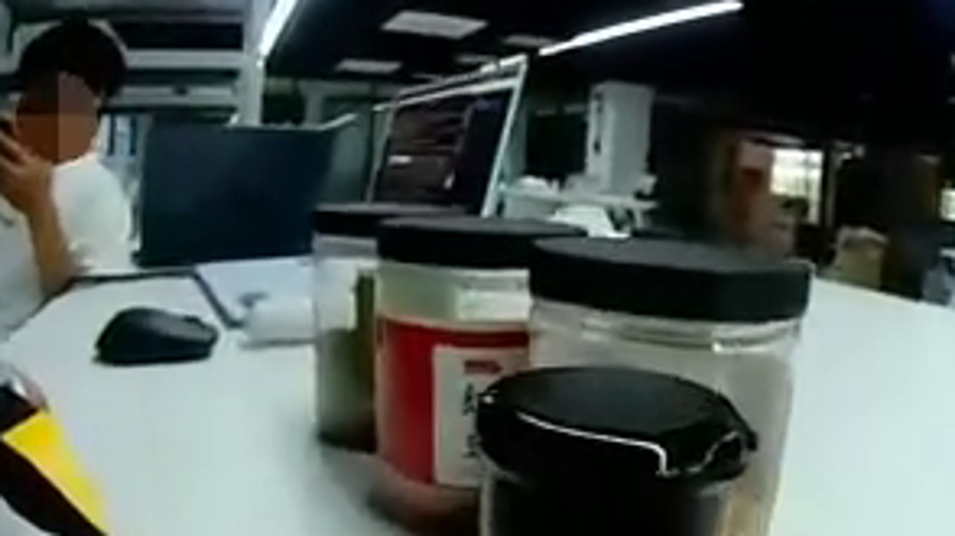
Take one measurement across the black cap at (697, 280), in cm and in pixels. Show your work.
Physical size ≈ 7.9 cm
Edges: (530, 269), (809, 289)
Size in pixels = sqrt((809 - 530)^2 + (289 - 269)^2) = 280 px
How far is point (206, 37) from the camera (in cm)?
335.9
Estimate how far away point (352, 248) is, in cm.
31.8
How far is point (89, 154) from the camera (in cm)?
106.8
